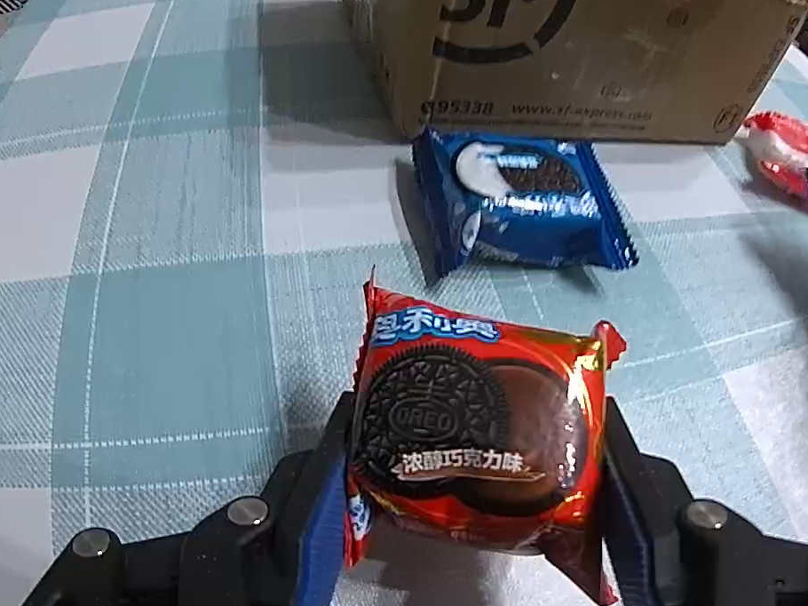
Is the claim 'the red cookie pack is nearer the camera than the blue cookie packet at (499, 196)' true?
Yes
If a second camera were placed far out along the first camera's view direction, facing back at it, which object would it see as more distant, the red cookie pack or the blue cookie packet at (499, 196)?
The red cookie pack
